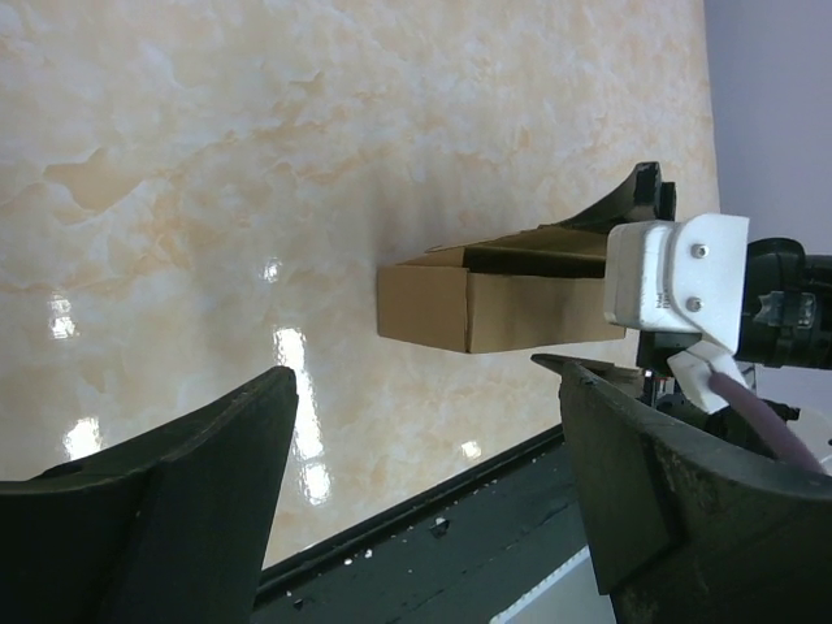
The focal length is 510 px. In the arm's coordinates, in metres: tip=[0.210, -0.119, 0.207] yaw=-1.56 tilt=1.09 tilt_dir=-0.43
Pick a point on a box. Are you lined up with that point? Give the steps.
Box: pixel (524, 289)
Spot straight below the gripper: (225, 361)
Error right in the picture ≈ 0.155 m
Error up in the picture ≈ 0.044 m
Picture right, in the arm's axes = (cos(yaw), sin(yaw)) = (cos(-1.56), sin(-1.56)) = (0.011, -1.000)
Picture up, in the arm's axes = (-sin(yaw), cos(yaw)) = (1.000, 0.011)
Move = error right * picture right + error up * picture up = 0.155 * (0.011, -1.000) + 0.044 * (1.000, 0.011) = (0.046, -0.155) m
Target = tip + move = (0.210, -0.119) + (0.046, -0.155) = (0.256, -0.274) m
Length of the move = sqrt(0.046^2 + (-0.155)^2) = 0.162 m
Lined up (within 0.02 m)? 0.162 >= 0.02, so no
